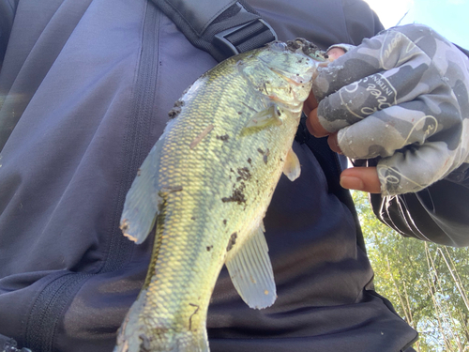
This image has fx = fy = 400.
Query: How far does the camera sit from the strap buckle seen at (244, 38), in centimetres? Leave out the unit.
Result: 29.0
